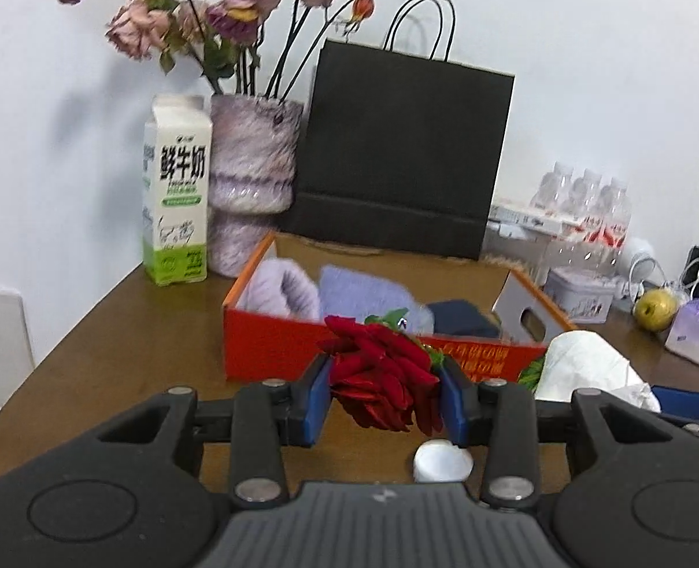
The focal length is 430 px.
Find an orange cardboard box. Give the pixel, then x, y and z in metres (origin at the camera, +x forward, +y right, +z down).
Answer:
(272,340), at (0.342, -0.062, 0.046)

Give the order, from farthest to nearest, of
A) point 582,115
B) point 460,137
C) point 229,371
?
point 582,115 → point 460,137 → point 229,371

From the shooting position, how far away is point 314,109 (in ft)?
1.648

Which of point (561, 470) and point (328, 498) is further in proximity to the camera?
point (561, 470)

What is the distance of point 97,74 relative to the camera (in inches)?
21.94

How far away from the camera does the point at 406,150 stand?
521 mm

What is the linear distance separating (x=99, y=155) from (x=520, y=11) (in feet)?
2.362

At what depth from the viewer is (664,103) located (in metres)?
0.590

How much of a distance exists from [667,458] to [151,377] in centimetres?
37.0

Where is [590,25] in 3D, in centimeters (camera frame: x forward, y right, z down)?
(54.4, 39.7, -43.2)

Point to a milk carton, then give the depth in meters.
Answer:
(175, 196), 0.481 meters

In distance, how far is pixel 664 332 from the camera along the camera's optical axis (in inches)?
22.31

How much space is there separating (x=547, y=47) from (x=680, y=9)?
1.139 feet

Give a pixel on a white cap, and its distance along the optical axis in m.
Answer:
(442, 459), 0.281 m

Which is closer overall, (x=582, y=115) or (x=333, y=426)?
(x=333, y=426)

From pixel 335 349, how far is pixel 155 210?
1.355ft

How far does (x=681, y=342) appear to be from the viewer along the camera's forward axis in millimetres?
499

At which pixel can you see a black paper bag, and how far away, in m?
[405, 167], 0.528 m

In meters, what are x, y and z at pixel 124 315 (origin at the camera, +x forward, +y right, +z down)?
(0.429, -0.248, 0.037)

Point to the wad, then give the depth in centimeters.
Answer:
[584,369], 19.7 centimeters

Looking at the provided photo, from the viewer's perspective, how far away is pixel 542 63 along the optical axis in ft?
1.886

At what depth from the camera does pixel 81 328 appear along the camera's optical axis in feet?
1.267
